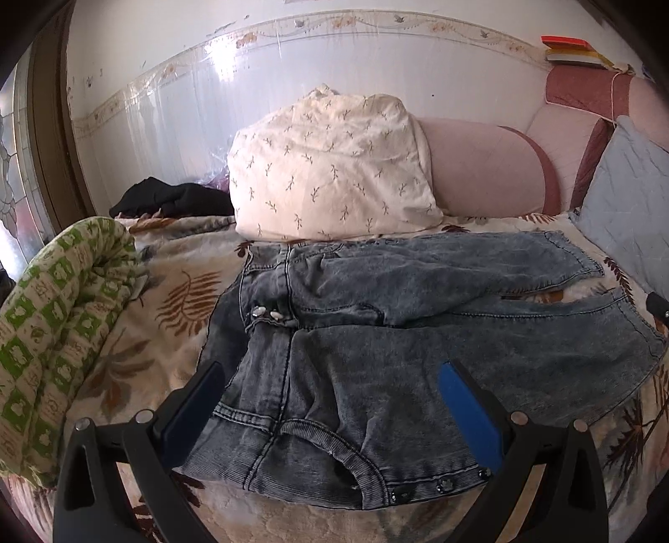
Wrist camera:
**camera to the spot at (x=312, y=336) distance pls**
24.0 cm

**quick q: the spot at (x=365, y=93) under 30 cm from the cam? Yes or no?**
no

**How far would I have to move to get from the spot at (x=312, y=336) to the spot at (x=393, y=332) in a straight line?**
7.6 cm

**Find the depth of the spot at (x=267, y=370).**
20.9 cm

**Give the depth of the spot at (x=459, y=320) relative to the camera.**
25.7 cm

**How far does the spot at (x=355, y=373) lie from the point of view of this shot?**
20.5 cm

